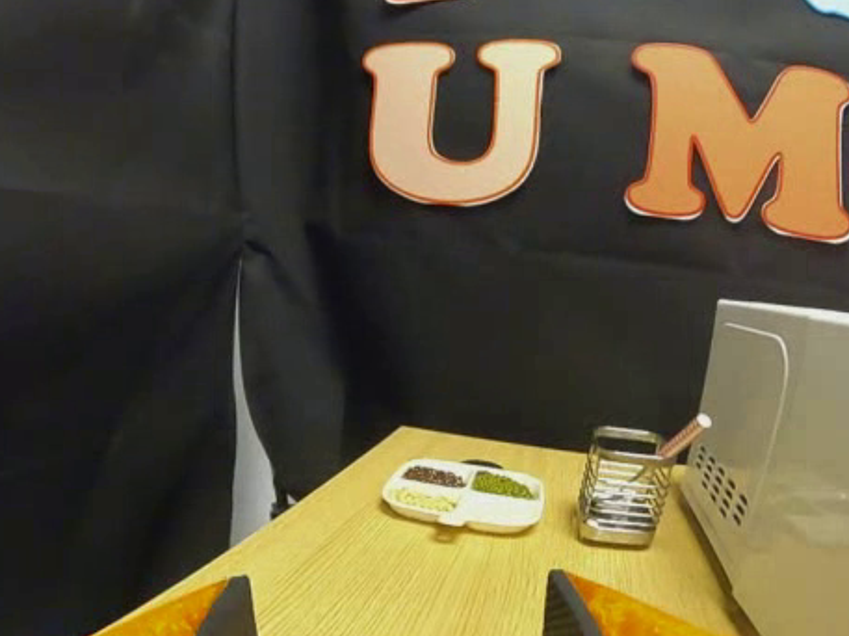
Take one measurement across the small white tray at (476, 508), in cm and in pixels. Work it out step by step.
True span ≈ 14.9 cm
Opposite edges: (384, 485), (543, 507)
Span in pixels = √((543 − 384)² + (507 − 485)²) = 161 px
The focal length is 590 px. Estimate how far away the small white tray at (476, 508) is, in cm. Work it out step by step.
Distance from the camera = focal length × true span / span in pixels = 590 × 14.9 / 161 = 54.6 cm
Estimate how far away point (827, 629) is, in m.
0.212
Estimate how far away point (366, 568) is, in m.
0.387
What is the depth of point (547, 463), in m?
0.705
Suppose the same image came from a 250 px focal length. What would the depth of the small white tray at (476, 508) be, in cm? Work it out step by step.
Distance from the camera = focal length × true span / span in pixels = 250 × 14.9 / 161 = 23.1 cm
